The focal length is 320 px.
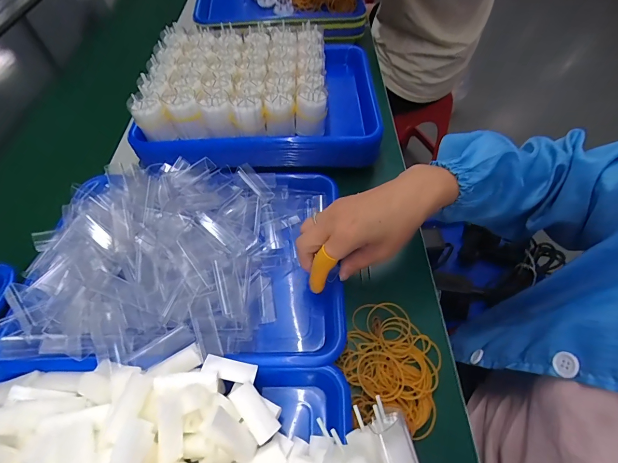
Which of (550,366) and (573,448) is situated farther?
(550,366)

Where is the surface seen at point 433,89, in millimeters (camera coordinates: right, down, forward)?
(376, -424, 956)

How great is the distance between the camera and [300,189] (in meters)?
0.418

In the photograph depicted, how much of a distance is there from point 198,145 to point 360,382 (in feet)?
1.120

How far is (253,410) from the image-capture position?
25.0 cm

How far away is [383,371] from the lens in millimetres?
292

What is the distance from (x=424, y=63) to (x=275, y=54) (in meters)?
0.617

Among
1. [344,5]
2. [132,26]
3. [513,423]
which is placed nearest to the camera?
[513,423]

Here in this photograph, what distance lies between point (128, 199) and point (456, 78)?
0.973 meters

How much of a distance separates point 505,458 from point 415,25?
0.942 metres

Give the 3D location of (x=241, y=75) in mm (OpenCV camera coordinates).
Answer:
(-92, -213, 447)

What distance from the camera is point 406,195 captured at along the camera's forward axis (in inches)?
10.93

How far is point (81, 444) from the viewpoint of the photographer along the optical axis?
0.745 ft

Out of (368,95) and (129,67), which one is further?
(129,67)

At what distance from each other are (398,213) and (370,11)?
1.317m

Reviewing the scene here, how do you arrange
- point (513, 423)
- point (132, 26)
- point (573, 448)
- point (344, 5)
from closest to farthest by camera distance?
point (573, 448)
point (513, 423)
point (344, 5)
point (132, 26)

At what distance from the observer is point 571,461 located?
0.218 metres

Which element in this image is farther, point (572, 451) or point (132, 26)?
point (132, 26)

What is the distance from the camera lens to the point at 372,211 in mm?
275

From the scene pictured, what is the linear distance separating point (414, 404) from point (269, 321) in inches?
6.33

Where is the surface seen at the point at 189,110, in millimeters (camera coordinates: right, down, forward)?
(-149, -151, 408)

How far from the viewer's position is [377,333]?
322 mm

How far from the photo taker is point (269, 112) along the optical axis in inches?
16.07
